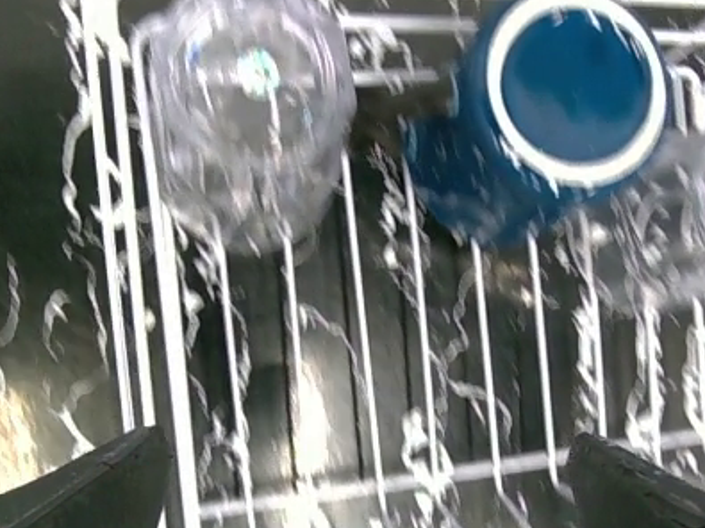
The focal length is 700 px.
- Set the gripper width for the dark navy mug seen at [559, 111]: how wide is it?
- Looks like 74 mm.
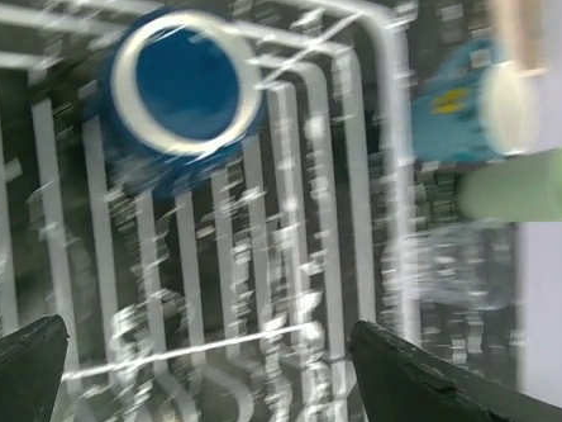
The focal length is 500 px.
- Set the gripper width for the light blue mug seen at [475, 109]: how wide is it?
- Looks like 107 mm.
